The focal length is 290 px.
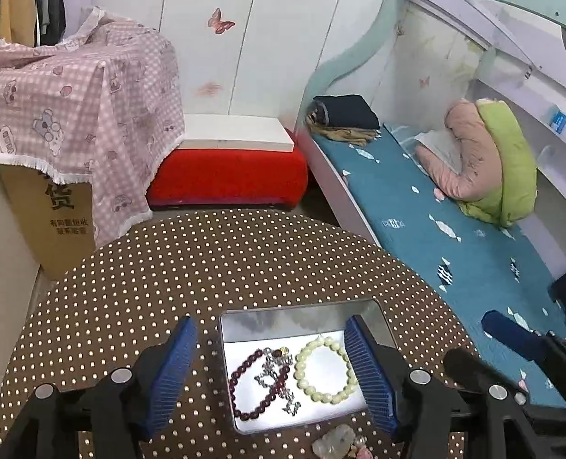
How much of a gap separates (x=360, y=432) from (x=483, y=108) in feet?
5.077

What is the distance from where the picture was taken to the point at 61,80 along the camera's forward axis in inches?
17.92

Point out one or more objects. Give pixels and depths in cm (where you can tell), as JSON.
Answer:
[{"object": "cloth-covered box", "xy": [86, 92], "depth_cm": 49.4}, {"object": "bed", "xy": [456, 239], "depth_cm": 101.9}, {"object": "silver chain", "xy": [271, 377]}, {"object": "silver metal tin", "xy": [299, 315], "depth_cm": 23.8}, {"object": "red bench", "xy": [225, 169], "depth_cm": 123.1}, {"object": "dark red bead bracelet", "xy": [246, 384]}]

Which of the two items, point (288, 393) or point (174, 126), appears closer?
point (288, 393)

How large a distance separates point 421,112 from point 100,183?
6.016ft

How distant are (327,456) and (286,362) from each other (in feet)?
0.331

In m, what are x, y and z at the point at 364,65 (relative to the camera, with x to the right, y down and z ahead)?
(0.453, -0.913, 1.354)

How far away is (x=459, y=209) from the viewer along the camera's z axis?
1.217 metres

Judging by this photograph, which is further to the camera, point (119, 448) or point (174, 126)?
point (174, 126)

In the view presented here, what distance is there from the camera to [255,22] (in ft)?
3.599

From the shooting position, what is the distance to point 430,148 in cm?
134.9

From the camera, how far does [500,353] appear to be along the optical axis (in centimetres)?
64.1

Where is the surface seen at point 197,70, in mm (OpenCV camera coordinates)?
(-407, -789, 1207)

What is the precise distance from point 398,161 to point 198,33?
1.179 metres

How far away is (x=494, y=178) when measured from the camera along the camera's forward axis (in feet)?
3.498

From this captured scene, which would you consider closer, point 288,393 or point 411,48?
point 288,393

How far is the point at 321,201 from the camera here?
1628 mm

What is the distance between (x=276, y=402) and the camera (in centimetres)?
22.1
